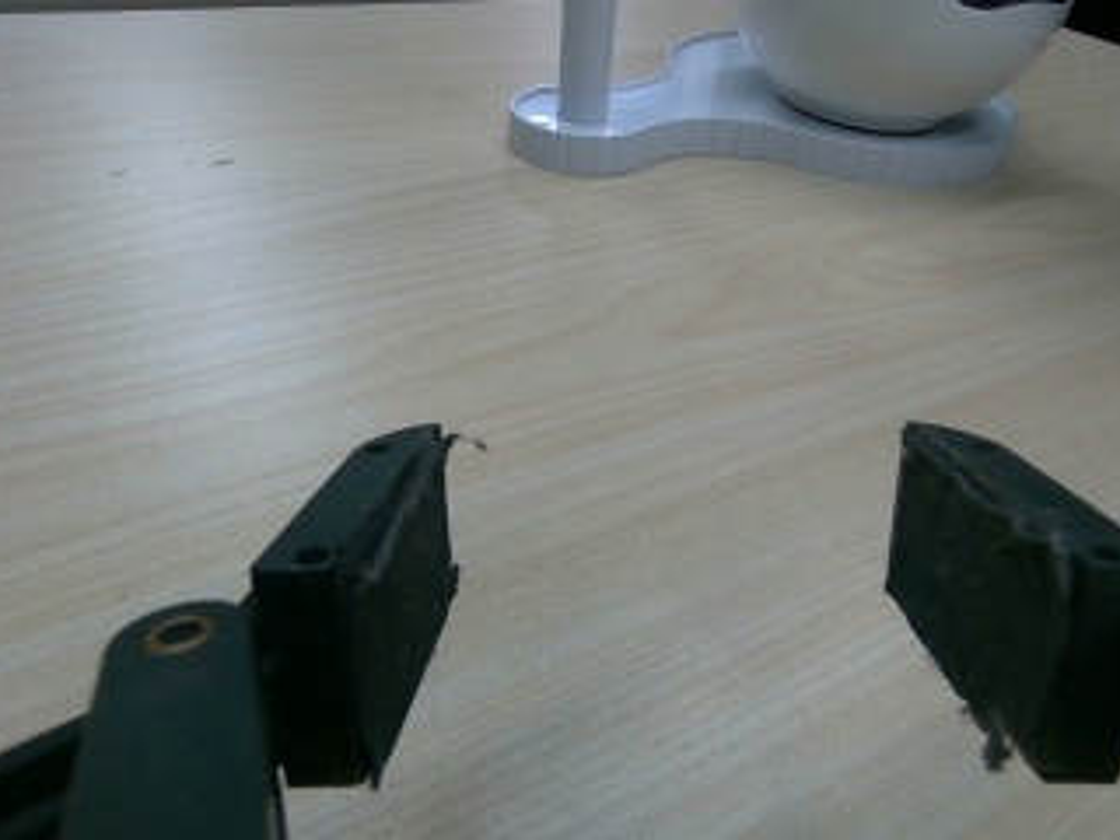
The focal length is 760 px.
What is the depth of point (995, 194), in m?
0.324
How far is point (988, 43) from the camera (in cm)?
27.3
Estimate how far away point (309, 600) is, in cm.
6.4
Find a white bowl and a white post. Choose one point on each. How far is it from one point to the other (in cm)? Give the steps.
White bowl: pixel (883, 64), depth: about 28.3 cm
White post: pixel (582, 89), depth: about 28.9 cm
Offset across the image: about 11.3 cm
Depth offset = 28.9 - 28.3 = 0.6 cm
Distance = sqrt(offset across the image^2 + depth offset^2) = sqrt(11.3^2 + 0.6^2) = 11.3 cm
